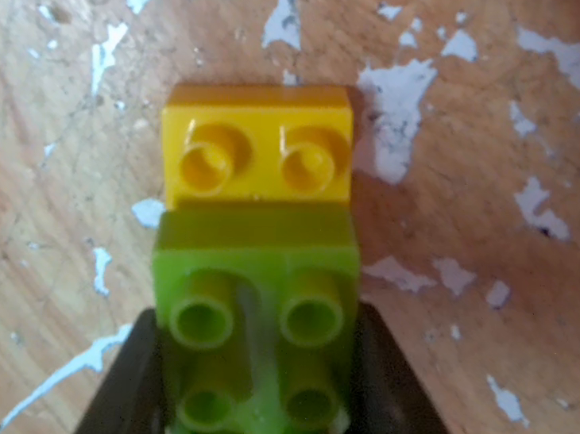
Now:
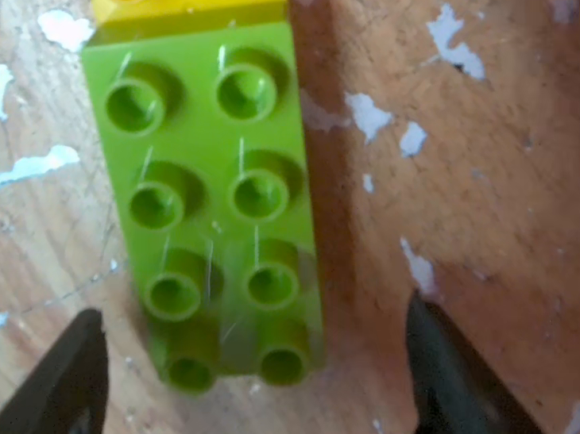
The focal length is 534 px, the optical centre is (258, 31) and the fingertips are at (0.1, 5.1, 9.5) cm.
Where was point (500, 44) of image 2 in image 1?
out of view
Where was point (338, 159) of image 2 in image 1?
[427, 314]
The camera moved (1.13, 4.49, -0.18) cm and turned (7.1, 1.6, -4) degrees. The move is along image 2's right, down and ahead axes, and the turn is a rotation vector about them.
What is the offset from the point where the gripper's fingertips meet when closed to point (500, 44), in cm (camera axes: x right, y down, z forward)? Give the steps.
In image 1: out of view, so can't triangulate
Estimated depth: about 9.8 cm
Right of the camera = (x - centre x) * depth / focal length = (500 - 258) * 9.8 / 534 = 4.4 cm
Down from the camera = (y - centre y) * depth / focal length = (44 - 31) * 9.8 / 534 = 0.2 cm
Offset = (right, down, depth) - fingertips = (4.4, 0.2, 9.8) - (0.1, 5.1, 9.5) = (4.3, -4.9, 0.3) cm
If I closed now, would that point be between the fingertips? no
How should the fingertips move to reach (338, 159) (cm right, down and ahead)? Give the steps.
In image 1: (427, 314)
Lens distortion: small
Corrected for the turn = (427, 314) rotated by (-7.1, -1.6, 4) degrees = (400, 414)
Parallax in y = 414 - 159 = 255 px
Pixels from centre = 414 - 31 = 383 px
Depth = (focal length * move down - pixels from centre * move ahead) / parallax = (534 * 4.49 - 383 * (-0.18)) / 255 = (2397.66 - (-68.94)) / 255 = 2466.6 / 255 = 9.7 cm
Right of the camera = (x - centre x) * depth / focal length = (338 - 258) * 9.7 / 534 = 1.5 cm
Down from the camera = (y - centre y) * depth / focal length = (159 - 31) * 9.7 / 534 = 2.3 cm
Offset = (right, down, depth) - fingertips = (1.5, 2.3, 9.7) - (0.1, 5.1, 9.5) = (1.4, -2.8, 0.2) cm
If I closed now, would that point be between the fingertips? no
